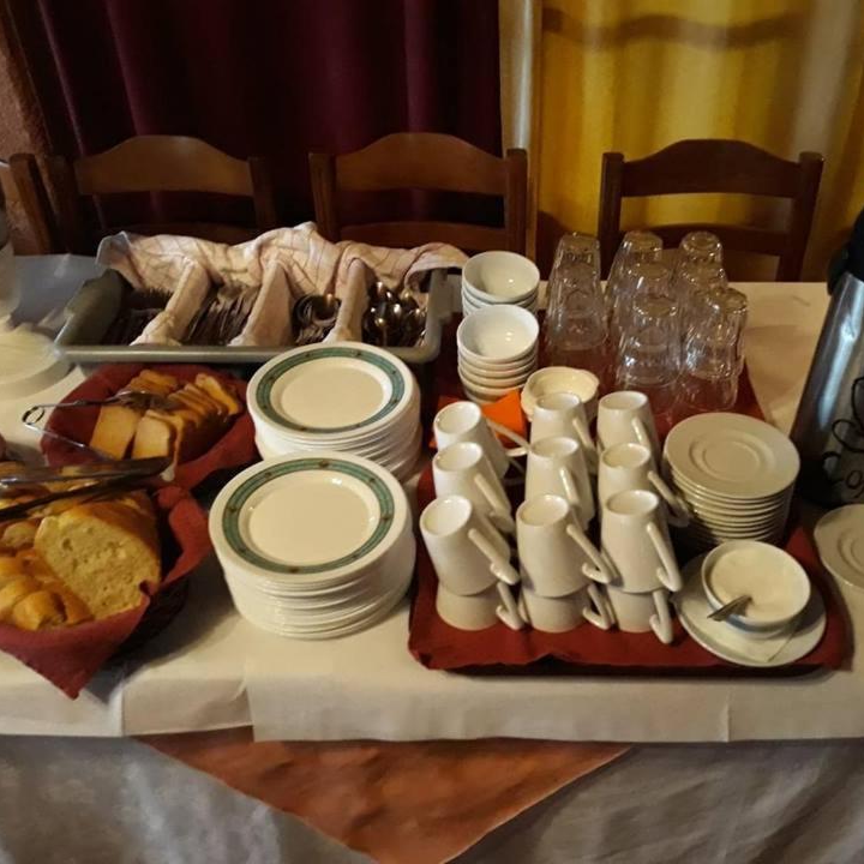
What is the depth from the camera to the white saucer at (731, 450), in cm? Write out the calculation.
Edges: (663, 457), (799, 457)
True size parallel to the image plane ≈ 12.8 cm
Apparent size = 799 - 663 = 136 px
Focal length ≈ 920 px
Distance from the camera = focal length * true size / apparent size = 920 * 12.8 / 136 = 86.6 cm
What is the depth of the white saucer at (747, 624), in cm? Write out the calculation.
Edges: (676, 607), (824, 607)
True size parallel to the image plane ≈ 12.3 cm
Apparent size = 824 - 676 = 148 px
Distance from the camera = focal length * true size / apparent size = 920 * 12.3 / 148 = 76.5 cm
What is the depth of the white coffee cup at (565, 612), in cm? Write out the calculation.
Edges: (521, 613), (610, 609)
True size parallel to the image plane ≈ 7.5 cm
Apparent size = sqrt((610 - 521)^2 + (613 - 609)^2) = 89 px
Distance from the camera = focal length * true size / apparent size = 920 * 7.5 / 89 = 77.5 cm
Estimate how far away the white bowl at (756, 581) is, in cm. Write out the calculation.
Edges: (702, 586), (812, 586)
True size parallel to the image plane ≈ 9.5 cm
Apparent size = 812 - 702 = 110 px
Distance from the camera = focal length * true size / apparent size = 920 * 9.5 / 110 = 79.5 cm
